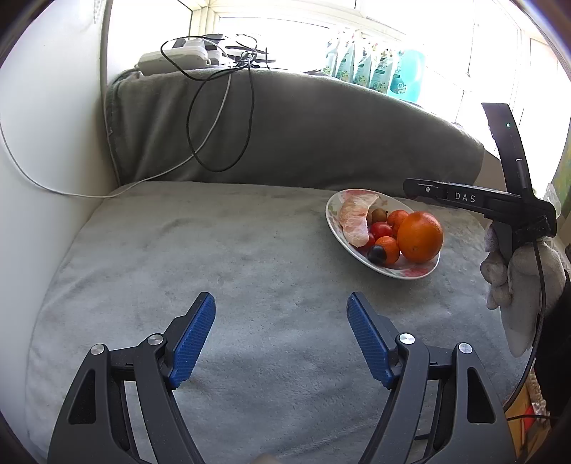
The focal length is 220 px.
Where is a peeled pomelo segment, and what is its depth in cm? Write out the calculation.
Position in the image: (354, 220)
Edge pixels: (337, 213), (366, 220)
Span in the image = √((366 - 337)² + (220 - 213)²) = 30 px
Physical span ≈ 3.9 cm
Distance = focal length × physical span / span in the image = 220 × 3.9 / 30 = 28.6 cm
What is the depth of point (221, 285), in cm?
21.7
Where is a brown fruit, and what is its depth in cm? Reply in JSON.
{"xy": [379, 215], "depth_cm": 30.2}
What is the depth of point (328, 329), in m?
0.192
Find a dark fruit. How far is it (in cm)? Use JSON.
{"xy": [376, 254], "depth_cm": 23.0}
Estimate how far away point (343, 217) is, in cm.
27.6
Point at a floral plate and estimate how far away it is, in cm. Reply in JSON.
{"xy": [421, 273], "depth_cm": 22.4}
